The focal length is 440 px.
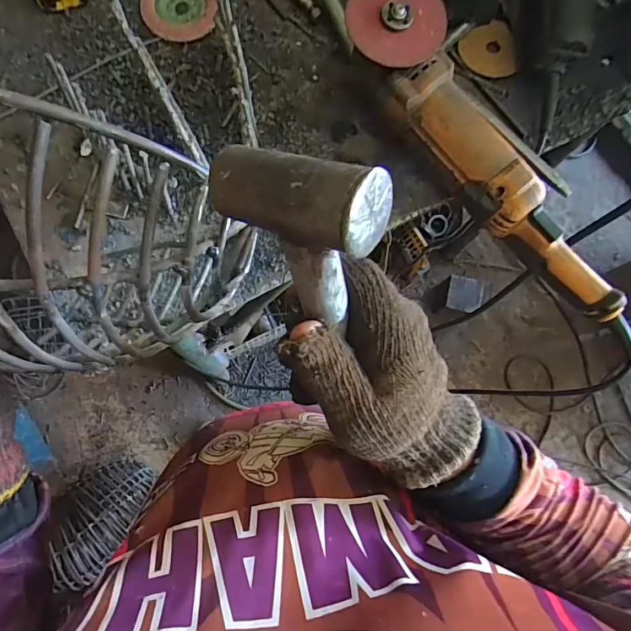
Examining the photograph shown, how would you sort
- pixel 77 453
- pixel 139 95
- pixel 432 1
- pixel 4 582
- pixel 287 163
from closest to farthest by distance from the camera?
pixel 287 163, pixel 4 582, pixel 432 1, pixel 139 95, pixel 77 453

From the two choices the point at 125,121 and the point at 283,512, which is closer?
the point at 283,512

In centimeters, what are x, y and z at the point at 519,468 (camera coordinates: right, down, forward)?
(12.5, 9.7, 27.3)

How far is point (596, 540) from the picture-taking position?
27.7 centimetres

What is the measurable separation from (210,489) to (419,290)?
117.5cm

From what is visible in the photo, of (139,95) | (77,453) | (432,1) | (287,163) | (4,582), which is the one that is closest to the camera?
(287,163)

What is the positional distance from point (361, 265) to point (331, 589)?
0.171 meters

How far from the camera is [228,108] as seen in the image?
50.4 cm

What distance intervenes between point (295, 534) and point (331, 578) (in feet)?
0.116

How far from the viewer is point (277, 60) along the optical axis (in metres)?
0.530

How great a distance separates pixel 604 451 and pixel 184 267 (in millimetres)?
1516

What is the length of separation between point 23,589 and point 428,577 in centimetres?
24.9

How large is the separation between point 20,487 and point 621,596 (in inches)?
14.03

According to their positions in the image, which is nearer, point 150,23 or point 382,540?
point 382,540

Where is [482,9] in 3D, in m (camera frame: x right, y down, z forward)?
(0.175, -0.323, 0.532)

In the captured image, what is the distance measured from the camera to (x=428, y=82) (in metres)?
0.449

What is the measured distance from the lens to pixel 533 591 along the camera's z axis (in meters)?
0.212

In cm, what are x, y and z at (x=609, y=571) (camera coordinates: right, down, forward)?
(18.0, 15.9, 26.9)

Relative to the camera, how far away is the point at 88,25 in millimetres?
513

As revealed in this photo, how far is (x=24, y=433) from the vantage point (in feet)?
3.834

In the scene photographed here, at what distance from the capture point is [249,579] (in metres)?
0.227

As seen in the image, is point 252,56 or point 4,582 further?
point 252,56

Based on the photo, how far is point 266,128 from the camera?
1.662ft
